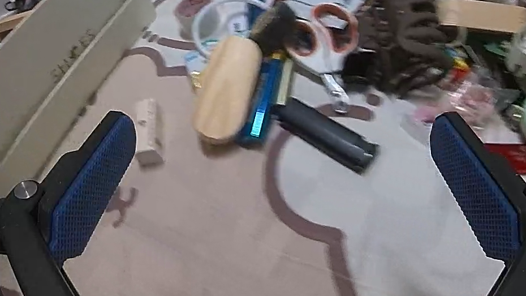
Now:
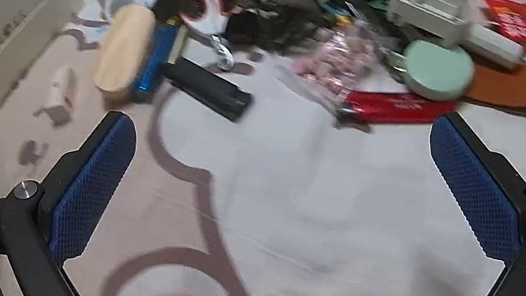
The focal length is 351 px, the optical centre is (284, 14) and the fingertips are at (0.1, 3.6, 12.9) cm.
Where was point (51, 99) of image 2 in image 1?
[141, 142]
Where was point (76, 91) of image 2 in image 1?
[164, 129]
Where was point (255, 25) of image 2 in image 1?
[376, 67]
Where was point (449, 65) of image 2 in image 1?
out of view
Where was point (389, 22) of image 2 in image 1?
[509, 71]
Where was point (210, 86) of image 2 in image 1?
[330, 134]
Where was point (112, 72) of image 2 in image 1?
[218, 117]
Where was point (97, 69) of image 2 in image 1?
[199, 113]
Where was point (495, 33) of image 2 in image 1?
out of view
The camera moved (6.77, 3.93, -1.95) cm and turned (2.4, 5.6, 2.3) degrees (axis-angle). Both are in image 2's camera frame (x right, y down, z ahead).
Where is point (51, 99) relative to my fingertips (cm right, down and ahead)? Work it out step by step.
Match in image 1: (141, 142)
Lens distortion: large, but it mostly cancels out here
Without the rotation = (141, 142) rotated by (-2.4, -5.6, -2.3) degrees = (102, 172)
Parallax in y = 172 − 99 = 73 px
Pixels from centre = 172 − 14 = 158 px
Depth = (focal length × move down − pixels from centre × move ahead) ÷ parallax = (351 × 3.93 − 158 × (-1.95)) ÷ 73 = (1379.43 − (-308.1)) ÷ 73 = 1687.53 ÷ 73 = 23.1 cm
Right of the camera ≈ -18.8 cm
Down from the camera ≈ 6.8 cm
Offset = (right, down, depth) − fingertips = (-18.8, 6.8, 23.1) − (0.1, 3.6, 12.9) = (-18.9, 3.2, 10.2) cm
If I closed now, would that point be between the fingertips? no
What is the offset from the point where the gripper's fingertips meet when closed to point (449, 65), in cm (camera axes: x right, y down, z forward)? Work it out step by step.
Match in image 1: out of view, so can't triangulate
Depth by eye ≈ 21.3 cm
Right of the camera ≈ 11.0 cm
Down from the camera ≈ 3.4 cm
Offset = (right, down, depth) − fingertips = (11.0, 3.4, 21.3) − (0.1, 3.6, 12.9) = (10.9, -0.2, 8.4) cm
If I closed now, would that point be between the fingertips? no
